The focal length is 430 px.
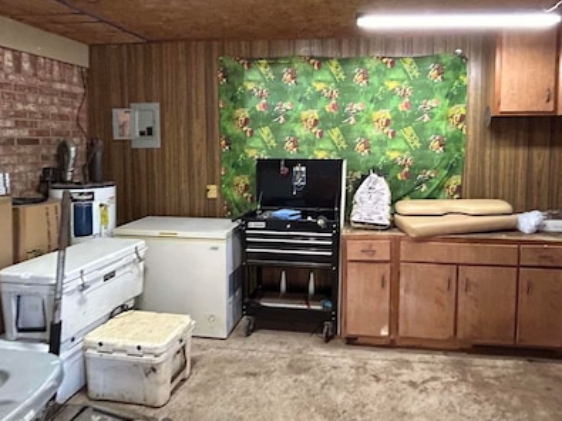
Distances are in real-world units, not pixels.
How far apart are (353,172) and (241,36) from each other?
4.97ft

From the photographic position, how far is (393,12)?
273 centimetres

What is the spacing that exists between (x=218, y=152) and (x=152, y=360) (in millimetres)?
1905

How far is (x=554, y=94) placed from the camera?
293cm

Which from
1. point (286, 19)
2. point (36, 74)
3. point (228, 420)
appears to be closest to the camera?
point (228, 420)

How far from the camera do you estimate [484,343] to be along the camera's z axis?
10.2 feet

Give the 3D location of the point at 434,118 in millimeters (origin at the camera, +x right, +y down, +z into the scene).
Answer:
(1301, -776, 3462)

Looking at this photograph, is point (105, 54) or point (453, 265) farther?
point (105, 54)

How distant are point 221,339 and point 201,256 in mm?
658

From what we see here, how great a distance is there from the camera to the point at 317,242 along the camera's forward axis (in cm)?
330

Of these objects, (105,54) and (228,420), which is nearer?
(228,420)

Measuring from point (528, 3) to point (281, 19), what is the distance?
5.55 feet

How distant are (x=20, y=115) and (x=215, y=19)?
168 centimetres

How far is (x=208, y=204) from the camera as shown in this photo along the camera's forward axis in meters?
4.09

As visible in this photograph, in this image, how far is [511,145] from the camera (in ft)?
11.0

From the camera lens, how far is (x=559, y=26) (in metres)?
2.78

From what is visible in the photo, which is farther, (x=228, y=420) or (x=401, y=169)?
(x=401, y=169)

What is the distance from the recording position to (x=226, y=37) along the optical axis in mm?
3682

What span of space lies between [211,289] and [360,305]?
3.77 ft

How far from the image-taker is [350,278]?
3252 mm

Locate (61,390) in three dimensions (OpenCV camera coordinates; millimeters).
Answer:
(-1240, 1015, 2798)

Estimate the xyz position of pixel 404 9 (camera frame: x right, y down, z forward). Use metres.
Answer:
(0.82, -1.34, 2.66)

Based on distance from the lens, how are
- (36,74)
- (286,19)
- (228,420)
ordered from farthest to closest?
(36,74) > (286,19) > (228,420)
